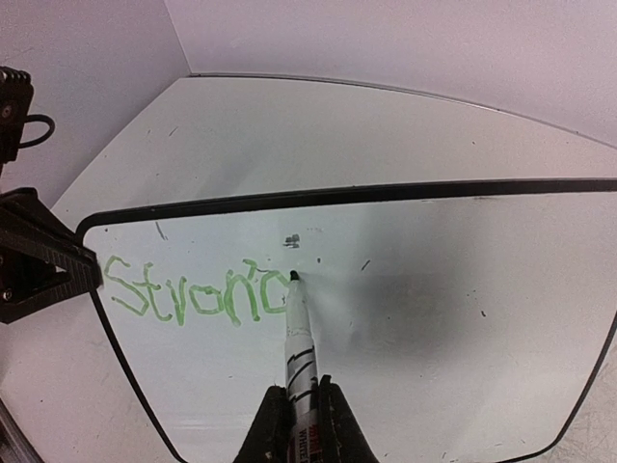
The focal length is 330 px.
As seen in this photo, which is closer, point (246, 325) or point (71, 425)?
point (246, 325)

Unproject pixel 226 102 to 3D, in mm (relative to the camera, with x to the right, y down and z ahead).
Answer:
(-140, -242, 575)

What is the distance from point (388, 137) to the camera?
1.446 ft

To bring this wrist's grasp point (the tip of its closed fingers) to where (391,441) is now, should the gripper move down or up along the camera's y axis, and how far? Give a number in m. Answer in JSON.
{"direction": "down", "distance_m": 0.078}

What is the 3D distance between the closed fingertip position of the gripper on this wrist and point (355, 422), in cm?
2.5

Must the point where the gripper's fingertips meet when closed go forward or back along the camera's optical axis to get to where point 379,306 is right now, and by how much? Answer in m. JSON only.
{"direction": "forward", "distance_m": 0.044}

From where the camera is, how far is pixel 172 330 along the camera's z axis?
156 millimetres

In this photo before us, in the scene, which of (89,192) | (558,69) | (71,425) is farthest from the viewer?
(89,192)

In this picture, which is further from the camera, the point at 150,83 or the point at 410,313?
the point at 150,83

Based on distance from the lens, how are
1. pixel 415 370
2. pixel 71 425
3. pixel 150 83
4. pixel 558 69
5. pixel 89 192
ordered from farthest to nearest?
pixel 150 83 → pixel 89 192 → pixel 558 69 → pixel 71 425 → pixel 415 370

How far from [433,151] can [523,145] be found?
5.78 inches

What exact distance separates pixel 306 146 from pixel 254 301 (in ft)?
1.143

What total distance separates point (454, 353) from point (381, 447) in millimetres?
86

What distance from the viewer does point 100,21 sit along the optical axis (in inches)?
18.59

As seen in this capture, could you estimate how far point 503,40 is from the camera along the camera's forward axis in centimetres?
38.4

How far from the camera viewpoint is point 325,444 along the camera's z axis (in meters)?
0.066

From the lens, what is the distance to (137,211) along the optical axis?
135 mm

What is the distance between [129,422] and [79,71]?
589 mm

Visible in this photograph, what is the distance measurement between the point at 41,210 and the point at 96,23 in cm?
55.5

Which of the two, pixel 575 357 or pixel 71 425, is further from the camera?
pixel 71 425

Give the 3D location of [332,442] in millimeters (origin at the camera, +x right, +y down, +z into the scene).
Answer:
(7, 48, 65)

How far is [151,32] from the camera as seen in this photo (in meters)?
0.588

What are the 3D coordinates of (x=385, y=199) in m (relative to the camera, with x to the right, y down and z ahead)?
(0.031, -0.013, 0.122)

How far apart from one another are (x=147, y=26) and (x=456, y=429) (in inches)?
32.38

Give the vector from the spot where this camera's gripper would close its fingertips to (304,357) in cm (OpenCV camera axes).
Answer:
(-0.1, -1.2, 0.6)

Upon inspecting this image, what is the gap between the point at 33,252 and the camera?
13.2cm

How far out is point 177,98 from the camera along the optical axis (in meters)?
0.632
